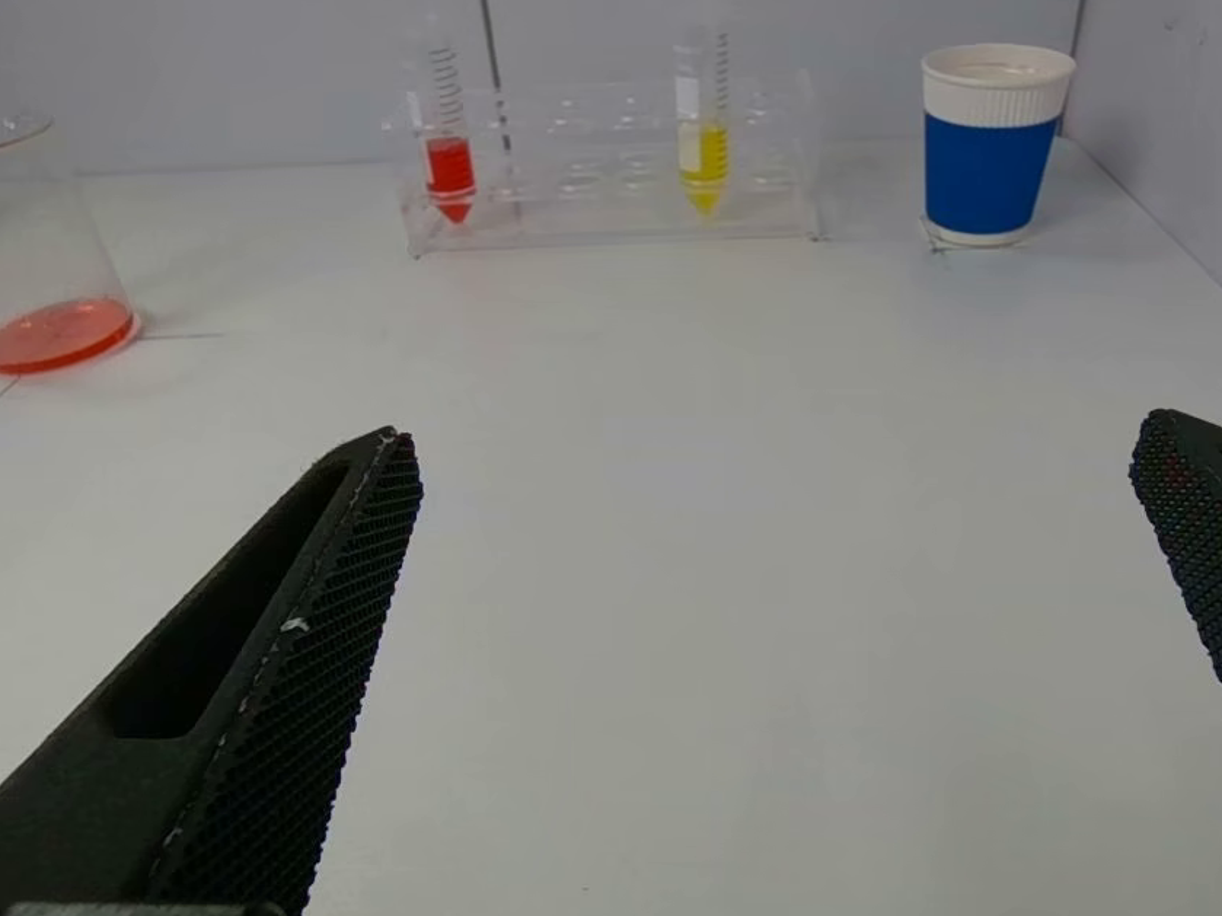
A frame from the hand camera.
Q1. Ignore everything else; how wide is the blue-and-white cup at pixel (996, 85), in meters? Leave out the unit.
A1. 0.06

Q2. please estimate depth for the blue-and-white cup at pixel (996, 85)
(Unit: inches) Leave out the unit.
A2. 18

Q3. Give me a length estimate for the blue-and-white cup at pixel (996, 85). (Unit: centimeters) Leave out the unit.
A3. 11

